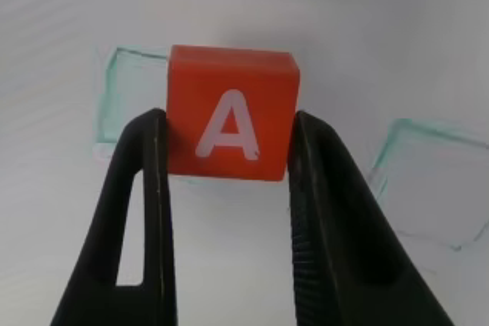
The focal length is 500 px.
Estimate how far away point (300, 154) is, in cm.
11.4
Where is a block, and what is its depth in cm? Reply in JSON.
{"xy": [232, 86], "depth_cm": 11.7}
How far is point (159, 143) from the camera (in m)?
0.11
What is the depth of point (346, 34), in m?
0.17
